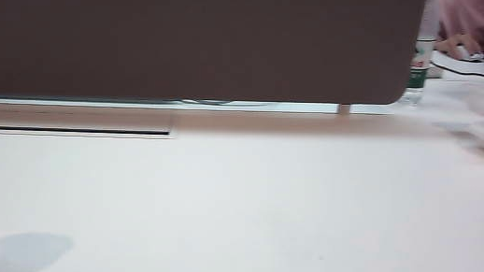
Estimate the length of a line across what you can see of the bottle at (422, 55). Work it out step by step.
Real size: about 18.8 cm
Edge pixels: (410, 103), (436, 0)
Apparent size = sqrt((436 - 410)^2 + (103 - 0)^2) = 106 px
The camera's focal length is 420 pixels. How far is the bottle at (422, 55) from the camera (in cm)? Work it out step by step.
Depth = focal length * real size / apparent size = 420 * 18.8 / 106 = 74.5 cm
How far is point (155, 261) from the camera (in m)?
0.387
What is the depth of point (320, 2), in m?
0.700
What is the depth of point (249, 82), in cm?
77.2
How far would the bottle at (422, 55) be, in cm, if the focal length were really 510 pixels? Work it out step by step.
Depth = focal length * real size / apparent size = 510 * 18.8 / 106 = 90.5 cm
